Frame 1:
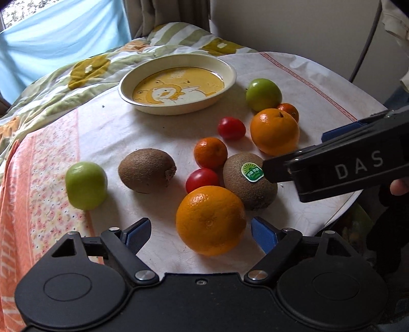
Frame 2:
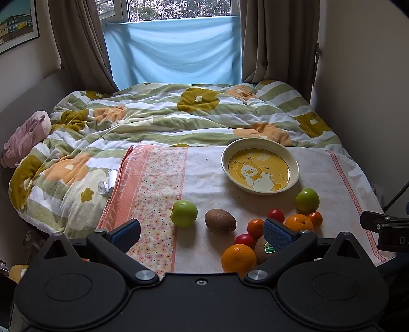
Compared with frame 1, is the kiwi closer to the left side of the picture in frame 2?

no

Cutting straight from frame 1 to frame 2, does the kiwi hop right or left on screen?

right

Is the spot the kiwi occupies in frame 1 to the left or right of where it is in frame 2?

left

